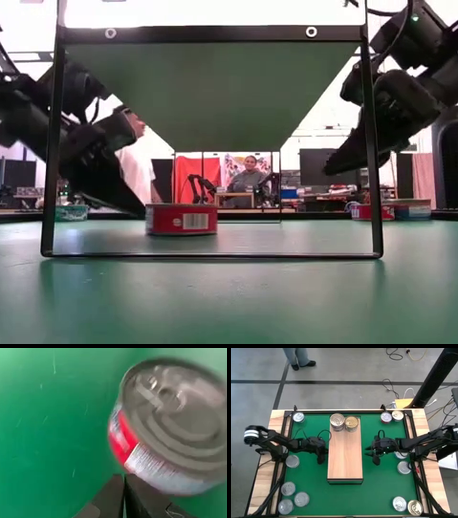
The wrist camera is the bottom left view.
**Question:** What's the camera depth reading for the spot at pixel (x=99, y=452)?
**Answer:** 140 millimetres.

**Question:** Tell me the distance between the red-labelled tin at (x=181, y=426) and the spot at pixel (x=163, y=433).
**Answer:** 17 millimetres.

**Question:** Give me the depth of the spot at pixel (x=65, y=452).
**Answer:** 133 millimetres.

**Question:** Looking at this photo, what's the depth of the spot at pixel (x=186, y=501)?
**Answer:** 137 millimetres.

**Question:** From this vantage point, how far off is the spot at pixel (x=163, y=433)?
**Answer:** 145 millimetres.

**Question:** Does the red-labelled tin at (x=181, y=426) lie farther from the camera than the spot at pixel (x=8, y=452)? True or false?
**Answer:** True.

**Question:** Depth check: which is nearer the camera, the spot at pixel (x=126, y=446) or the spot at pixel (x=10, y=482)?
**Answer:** The spot at pixel (x=10, y=482).

